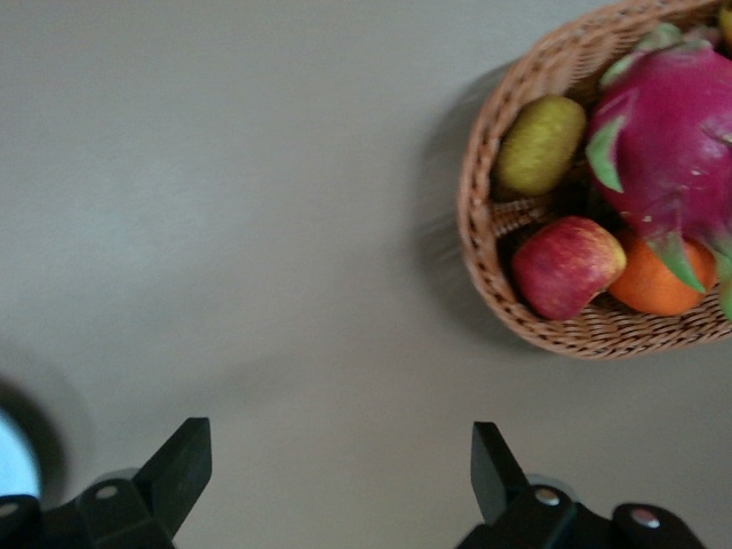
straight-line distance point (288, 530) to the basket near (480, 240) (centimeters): 33.9
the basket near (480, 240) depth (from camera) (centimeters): 30.3
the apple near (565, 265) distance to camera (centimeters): 29.4
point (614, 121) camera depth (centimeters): 27.7
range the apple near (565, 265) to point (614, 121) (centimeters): 9.5
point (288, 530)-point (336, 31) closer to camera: point (336, 31)
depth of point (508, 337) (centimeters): 39.5
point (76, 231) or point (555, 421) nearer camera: point (76, 231)
